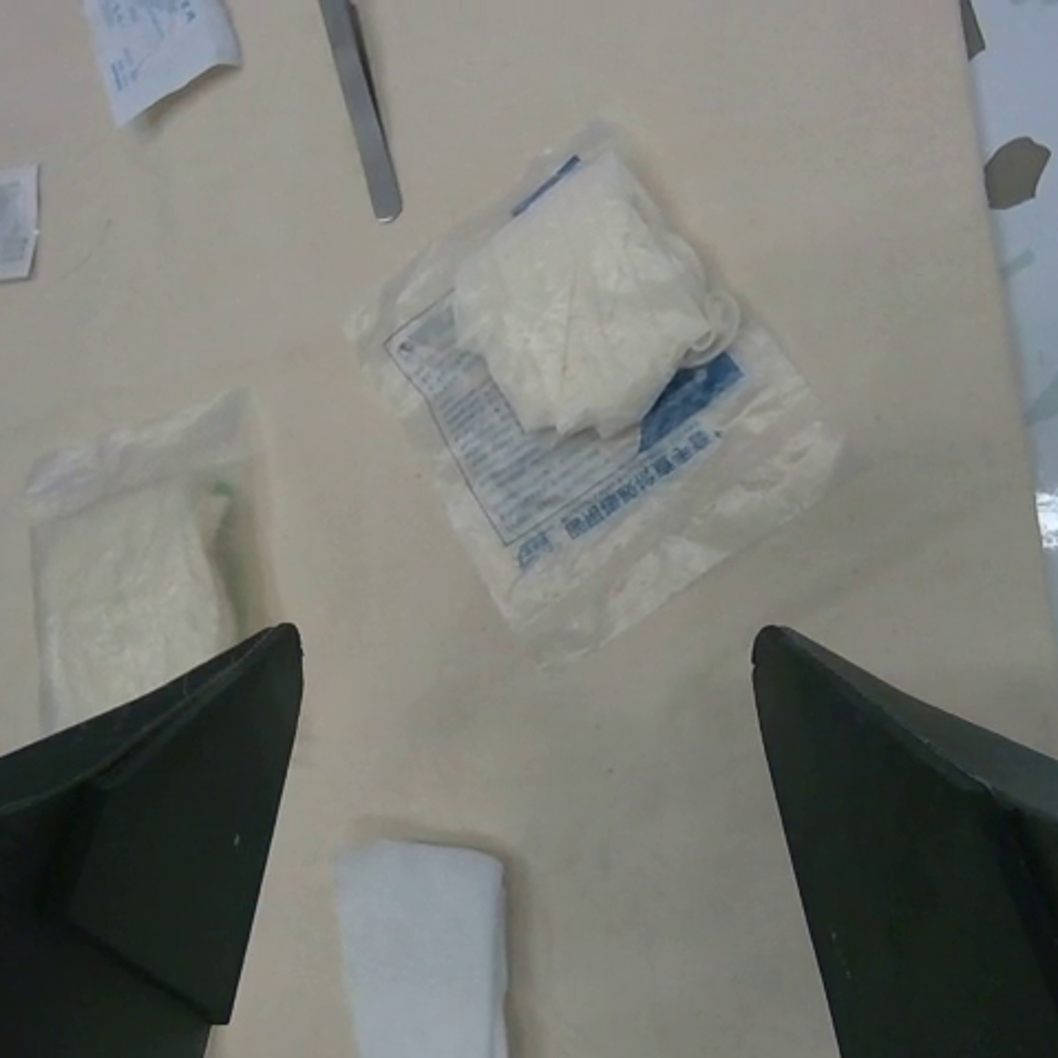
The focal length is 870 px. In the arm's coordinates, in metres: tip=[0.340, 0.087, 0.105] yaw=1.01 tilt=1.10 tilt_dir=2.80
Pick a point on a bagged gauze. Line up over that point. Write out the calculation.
Bagged gauze: at (584, 303)
Where the gripper would land: (664, 666)
Gap right in the picture ≈ -0.015 m
Gap up in the picture ≈ 0.098 m
Picture right, in the arm's axes = (cos(yaw), sin(yaw)) = (cos(1.01), sin(1.01)) = (0.532, 0.847)
Picture up, in the arm's axes = (-sin(yaw), cos(yaw)) = (-0.847, 0.532)
Move = gap right × picture right + gap up × picture up = -0.015 × (0.532, 0.847) + 0.098 × (-0.847, 0.532) = (-0.091, 0.039) m
Target = tip + move = (0.340, 0.087) + (-0.091, 0.039) = (0.249, 0.126) m
Distance to move = √((-0.091)² + 0.039²) = 0.099 m
Already lined up (within 0.02 m)? 0.099 ≥ 0.02, so no
